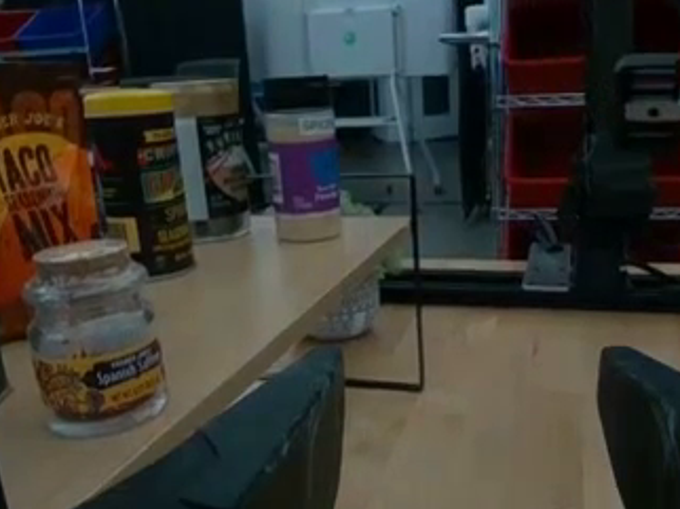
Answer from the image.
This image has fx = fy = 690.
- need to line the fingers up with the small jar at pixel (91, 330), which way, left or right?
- left
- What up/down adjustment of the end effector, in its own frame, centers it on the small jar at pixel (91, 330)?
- down: 3.9 cm
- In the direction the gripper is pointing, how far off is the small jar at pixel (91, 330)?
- 9.7 cm
